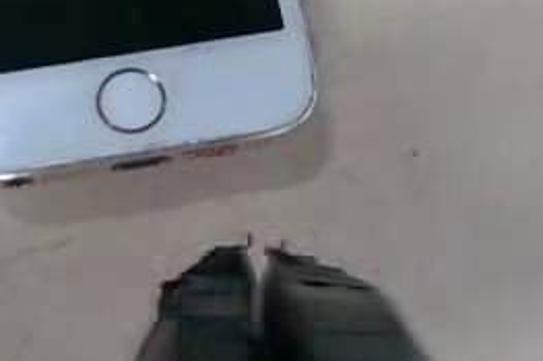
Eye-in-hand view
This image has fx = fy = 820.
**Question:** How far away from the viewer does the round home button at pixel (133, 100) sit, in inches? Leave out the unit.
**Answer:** 4.8

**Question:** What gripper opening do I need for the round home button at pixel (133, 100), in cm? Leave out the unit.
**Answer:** 1.0

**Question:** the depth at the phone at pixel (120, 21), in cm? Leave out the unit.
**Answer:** 12.2

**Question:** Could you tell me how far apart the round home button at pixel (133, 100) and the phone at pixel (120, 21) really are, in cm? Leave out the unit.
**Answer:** 1.2

